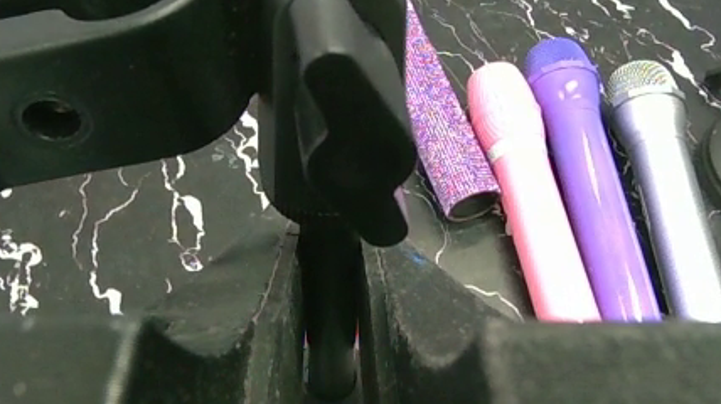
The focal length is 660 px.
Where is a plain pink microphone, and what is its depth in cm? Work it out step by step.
Position in the image: (507, 118)
Opposite edges: (502, 205), (557, 187)
Apparent span = √((557 - 502)² + (205 - 187)²) = 58 px
Real span ≈ 3.4 cm
Distance = focal length · real span / apparent span = 660 · 3.4 / 58 = 38.7 cm
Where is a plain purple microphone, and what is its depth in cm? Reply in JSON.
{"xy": [560, 71], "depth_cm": 43.2}
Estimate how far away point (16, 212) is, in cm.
41.4
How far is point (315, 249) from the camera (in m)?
0.103
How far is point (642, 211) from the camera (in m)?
0.415
